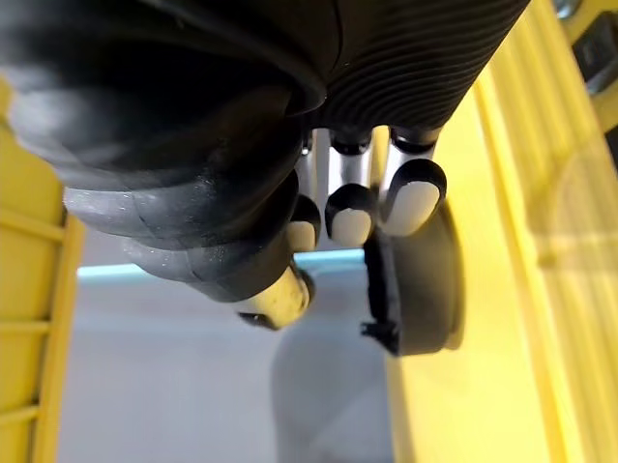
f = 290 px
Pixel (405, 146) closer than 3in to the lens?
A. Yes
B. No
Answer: B
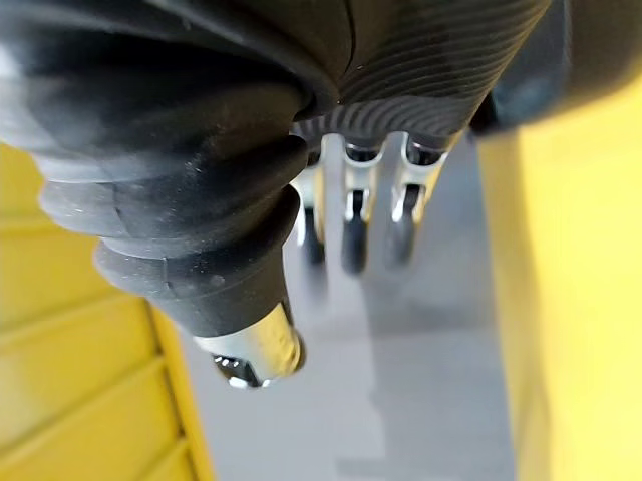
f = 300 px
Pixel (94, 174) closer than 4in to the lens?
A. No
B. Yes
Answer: B
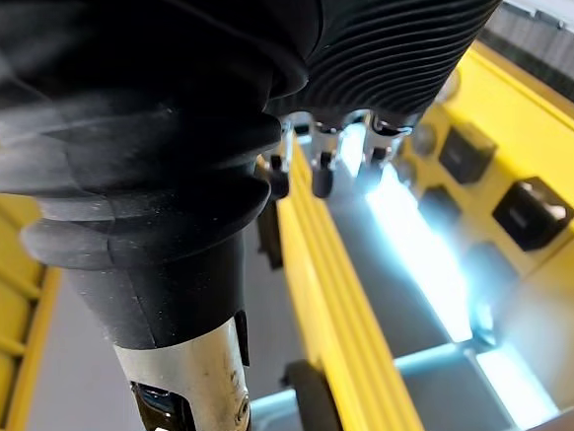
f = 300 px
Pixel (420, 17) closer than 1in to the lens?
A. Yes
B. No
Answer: B
